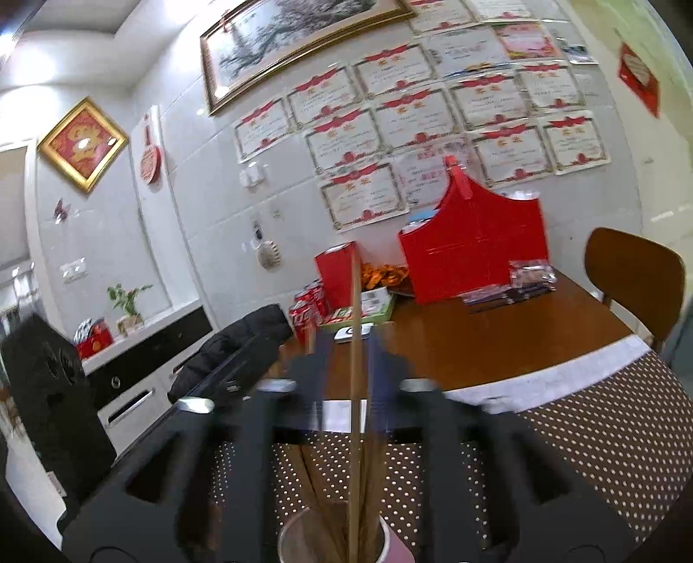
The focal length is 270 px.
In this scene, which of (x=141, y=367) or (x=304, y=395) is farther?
(x=141, y=367)

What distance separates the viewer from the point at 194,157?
1.06 metres

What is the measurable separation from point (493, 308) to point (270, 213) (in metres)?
0.85

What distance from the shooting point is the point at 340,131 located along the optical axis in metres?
0.84

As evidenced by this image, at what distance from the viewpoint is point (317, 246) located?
38.84 inches

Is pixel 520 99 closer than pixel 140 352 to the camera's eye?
Yes

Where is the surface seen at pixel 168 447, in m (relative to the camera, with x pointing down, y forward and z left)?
(0.054, 0.052, 0.053)

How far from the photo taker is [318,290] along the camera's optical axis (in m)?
0.83

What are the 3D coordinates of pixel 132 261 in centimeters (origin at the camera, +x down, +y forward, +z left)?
(-3.0, 115.9, 123.0)

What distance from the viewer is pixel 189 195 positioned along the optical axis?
44.46 inches

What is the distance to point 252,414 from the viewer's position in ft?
0.22

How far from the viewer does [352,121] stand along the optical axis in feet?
2.69

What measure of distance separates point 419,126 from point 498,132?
0.863 ft

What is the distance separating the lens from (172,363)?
98.4 centimetres

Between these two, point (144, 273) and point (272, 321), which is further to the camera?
point (144, 273)

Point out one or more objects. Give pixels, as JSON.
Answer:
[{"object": "dotted tablecloth", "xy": [584, 433]}, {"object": "cup", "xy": [294, 537]}]

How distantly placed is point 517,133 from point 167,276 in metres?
1.78

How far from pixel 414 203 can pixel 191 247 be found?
109.7cm
